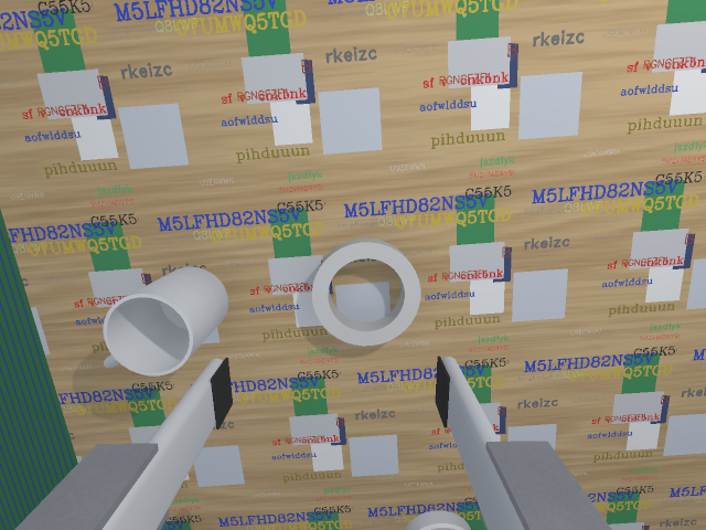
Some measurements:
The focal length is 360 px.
Q: Does the gap between the lens and the mug at (x=158, y=327) exceed 600 mm?
A: no
Q: How much farther into the scene does the surface at (x=646, y=475) lie than the surface at (x=182, y=340)?
A: approx. 76 mm
Q: From this vantage point, how far off is the surface at (x=168, y=219)?
A: approx. 359 mm
Q: The surface at (x=591, y=426) — depth?
A: approx. 420 mm
Q: what is distance of the surface at (x=260, y=64) to the camera
A: approx. 326 mm
Q: What distance separates the surface at (x=658, y=474) from the camera?
A: approx. 437 mm
Q: Estimate the camera's range to the surface at (x=643, y=232).
A: approx. 366 mm
